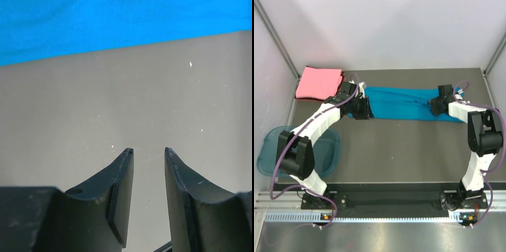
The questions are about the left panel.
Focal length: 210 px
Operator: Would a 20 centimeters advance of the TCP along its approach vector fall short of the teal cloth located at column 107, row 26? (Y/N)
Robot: N
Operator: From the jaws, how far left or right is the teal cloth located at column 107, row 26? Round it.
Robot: 2 inches to the left, approximately.
